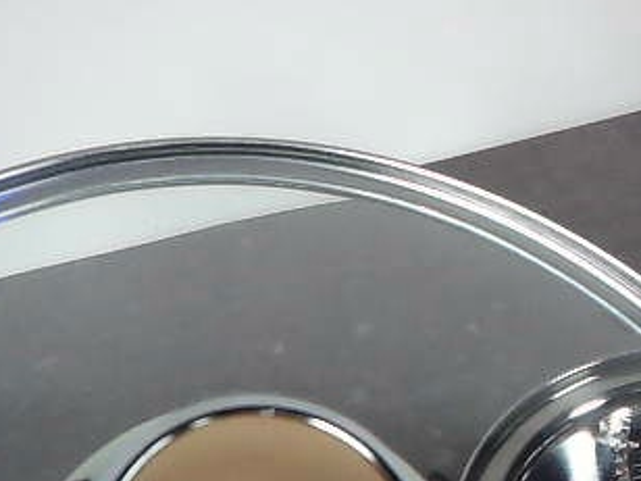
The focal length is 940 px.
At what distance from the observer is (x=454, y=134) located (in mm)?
859

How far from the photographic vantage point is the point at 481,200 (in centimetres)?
19.1

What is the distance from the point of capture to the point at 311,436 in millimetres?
112

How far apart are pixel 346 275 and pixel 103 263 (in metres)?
0.238

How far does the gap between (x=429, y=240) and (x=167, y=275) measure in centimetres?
23.0

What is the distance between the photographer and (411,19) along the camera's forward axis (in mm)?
796

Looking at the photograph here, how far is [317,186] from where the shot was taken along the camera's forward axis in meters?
0.192

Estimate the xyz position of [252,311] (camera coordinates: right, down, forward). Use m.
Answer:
(-0.055, 0.057, 0.763)

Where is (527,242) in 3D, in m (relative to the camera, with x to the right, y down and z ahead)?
(0.040, 0.001, 0.189)

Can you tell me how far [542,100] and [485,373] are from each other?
0.990ft

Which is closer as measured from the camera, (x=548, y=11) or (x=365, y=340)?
(x=365, y=340)

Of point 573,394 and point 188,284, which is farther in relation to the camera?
point 188,284

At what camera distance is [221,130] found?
820 millimetres

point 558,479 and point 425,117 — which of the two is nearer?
point 558,479

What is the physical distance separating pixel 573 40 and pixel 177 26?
1.083ft

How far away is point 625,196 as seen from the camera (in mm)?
793

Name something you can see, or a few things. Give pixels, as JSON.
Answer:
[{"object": "glass lid", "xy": [202, 159]}]

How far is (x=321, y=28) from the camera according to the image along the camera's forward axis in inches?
30.99
